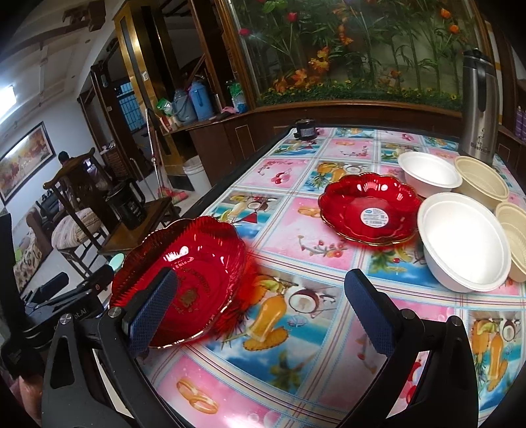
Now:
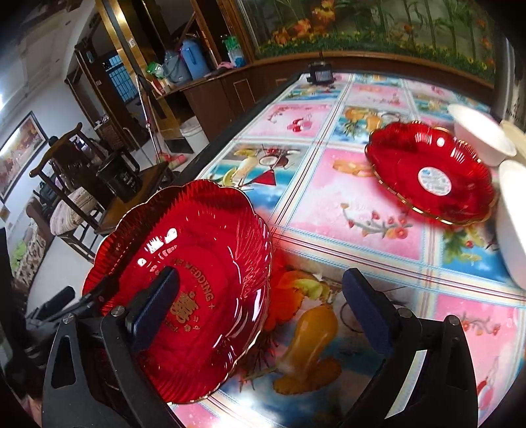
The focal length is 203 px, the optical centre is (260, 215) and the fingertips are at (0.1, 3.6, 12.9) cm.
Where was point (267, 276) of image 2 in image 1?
[244, 278]
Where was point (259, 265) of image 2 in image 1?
[240, 271]
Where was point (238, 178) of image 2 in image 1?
[231, 217]
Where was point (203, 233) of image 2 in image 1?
[206, 252]
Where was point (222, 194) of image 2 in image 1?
[220, 226]
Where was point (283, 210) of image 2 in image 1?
[259, 239]
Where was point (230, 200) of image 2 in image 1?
[225, 231]
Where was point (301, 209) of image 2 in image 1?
[271, 239]
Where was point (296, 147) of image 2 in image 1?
[275, 195]
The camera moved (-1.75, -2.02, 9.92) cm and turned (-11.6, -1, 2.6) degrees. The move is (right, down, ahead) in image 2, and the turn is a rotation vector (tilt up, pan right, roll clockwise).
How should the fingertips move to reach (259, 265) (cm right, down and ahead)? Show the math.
In image 1: (240, 271)
Lens distortion: small
Corrected for the turn = (240, 271) rotated by (11.6, 1, -2.6) degrees = (246, 229)
Disparity in y = 229 - 265 = -36 px
Pixels from centre = 229 - 215 = 14 px
Depth = (focal length × move down - pixels from centre × move ahead) / disparity = (203 × (-2.02) - 14 × 9.92) / (-36) = (-410.06 - 138.88) / (-36) = -548.94 / (-36) = 15.2 cm
Right of the camera = (x - centre x) × depth / focal length = (259 - 260) × 15.2 / 203 = -0.1 cm
Down from the camera = (y - centre y) × depth / focal length = (265 - 215) × 15.2 / 203 = 3.7 cm
From the fingertips = (right, down, depth) - fingertips = (-0.1, 3.7, 15.2) - (0.1, 3.6, 12.9) = (-0.2, 0.1, 2.3) cm
Would closing now pinch that exact spot? no
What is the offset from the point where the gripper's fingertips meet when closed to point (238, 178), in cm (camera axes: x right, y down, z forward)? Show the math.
In image 1: (231, 217)
Lens distortion: small
Corrected for the turn = (231, 217) rotated by (11.6, 1, -2.6) degrees = (233, 177)
Disparity in x = 233 - 238 = -5 px, too small to triangulate
Depth ≈ 24.8 cm
Right of the camera = (x - centre x) × depth / focal length = (238 - 260) × 24.8 / 203 = -2.7 cm
Down from the camera = (y - centre y) × depth / focal length = (178 - 215) × 24.8 / 203 = -4.5 cm
From the fingertips = (right, down, depth) - fingertips = (-2.7, -4.5, 24.8) - (0.1, 3.6, 12.9) = (-2.8, -8.1, 11.9) cm
Would closing now pinch that exact spot? no
